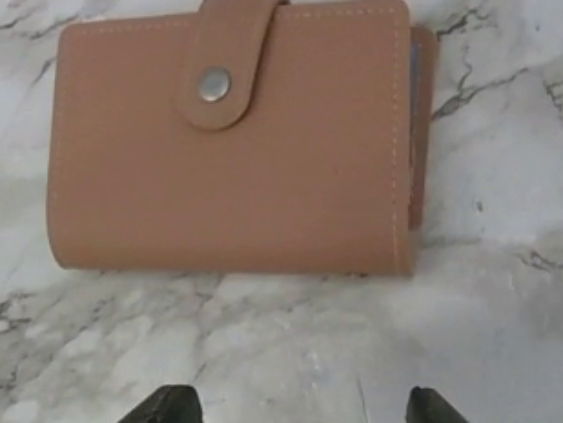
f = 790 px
Operator: From the camera, how far is point column 139, row 226? Use a full sentence.
Robot: The distance between the camera and point column 139, row 226 comes out to 8.9 inches.
Operator: Measure the straight-line distance from point column 139, row 226 to point column 112, row 39. Use a full sentence.
Robot: Point column 139, row 226 and point column 112, row 39 are 2.2 inches apart.
Operator: From the camera's point of view, is point column 53, row 75 more than 5 inches away? Return a boolean.
Robot: true
Operator: What's the spatial distance between point column 117, row 194 and point column 307, row 323? Use a full sentence.
Robot: In the real scene, point column 117, row 194 and point column 307, row 323 are separated by 2.6 inches, point to point.
Operator: Taking depth into account, what's the distance between point column 53, row 75 and point column 248, row 334? Use a full sentence.
Robot: A straight line from point column 53, row 75 to point column 248, row 334 would be 4.2 inches long.
